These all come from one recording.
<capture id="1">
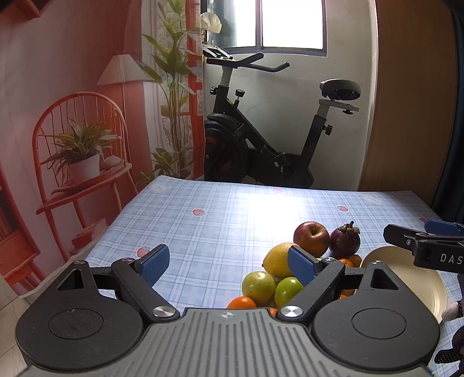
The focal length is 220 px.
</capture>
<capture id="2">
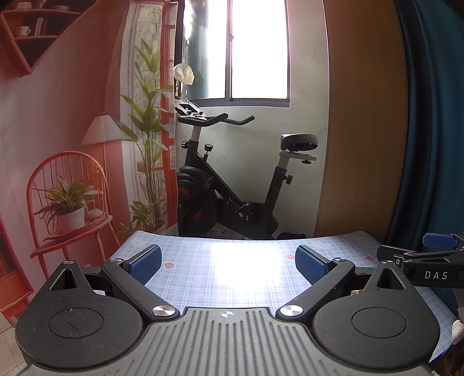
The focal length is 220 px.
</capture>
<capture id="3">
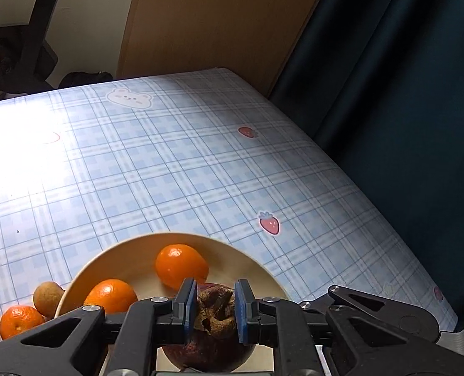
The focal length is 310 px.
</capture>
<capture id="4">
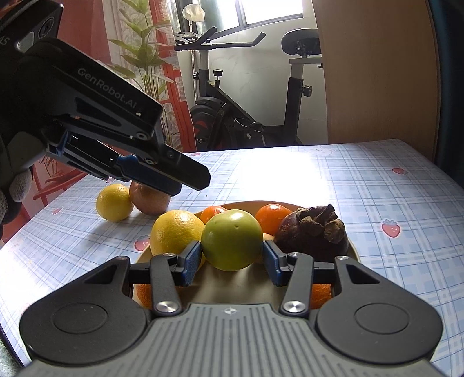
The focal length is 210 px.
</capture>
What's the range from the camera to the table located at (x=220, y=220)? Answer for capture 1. I'd estimate 17.9 in.
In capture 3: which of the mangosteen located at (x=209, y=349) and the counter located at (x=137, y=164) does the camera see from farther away That's the counter.
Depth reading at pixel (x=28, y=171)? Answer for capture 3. Roughly 10.3 in from the viewpoint.
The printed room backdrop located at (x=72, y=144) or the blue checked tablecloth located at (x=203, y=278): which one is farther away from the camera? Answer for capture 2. It's the printed room backdrop.
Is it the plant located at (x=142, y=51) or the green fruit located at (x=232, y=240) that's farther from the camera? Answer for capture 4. The more distant is the plant.
